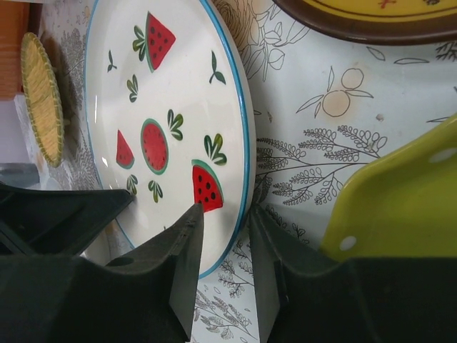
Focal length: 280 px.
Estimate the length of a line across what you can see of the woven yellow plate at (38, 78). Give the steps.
Real span ≈ 16.9 cm
Edge pixels: (29, 33), (56, 166)
Span in the image = √((56 - 29)² + (166 - 33)²) = 136 px
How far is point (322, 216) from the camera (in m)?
0.128
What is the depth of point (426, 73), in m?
0.090
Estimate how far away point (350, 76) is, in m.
0.107
